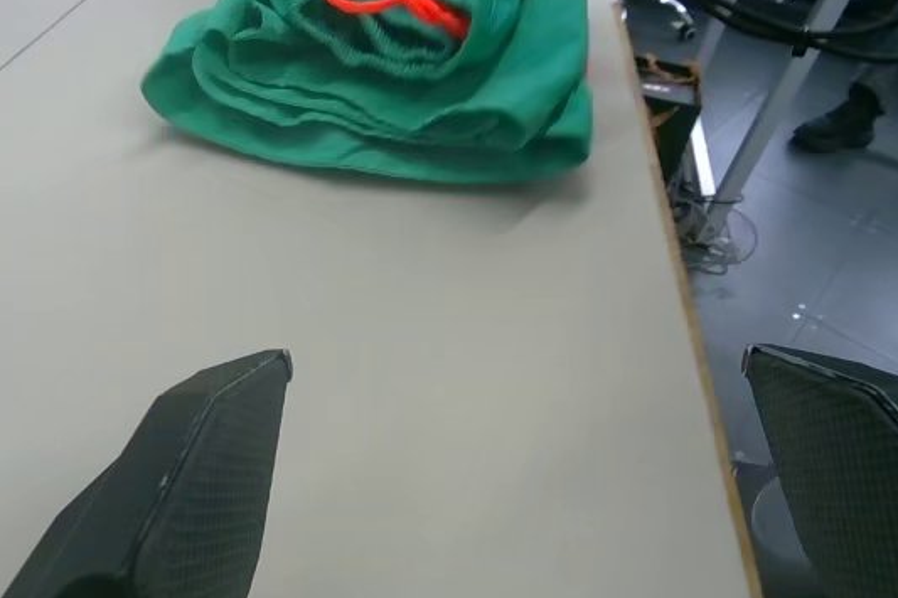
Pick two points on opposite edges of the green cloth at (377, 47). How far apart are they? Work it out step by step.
Actual size ~ 20.8 cm
Endpoints: (165, 47), (587, 47)
Size in pixels = 587 - 165 = 422 px
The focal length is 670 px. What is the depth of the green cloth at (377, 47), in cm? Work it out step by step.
Depth = focal length * actual size / size in pixels = 670 * 20.8 / 422 = 33.0 cm
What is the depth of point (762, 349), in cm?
9.7
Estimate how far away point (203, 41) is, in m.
0.318
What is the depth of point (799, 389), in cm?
8.7
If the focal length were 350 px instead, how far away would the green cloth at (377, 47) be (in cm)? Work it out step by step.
Depth = focal length * actual size / size in pixels = 350 * 20.8 / 422 = 17.3 cm
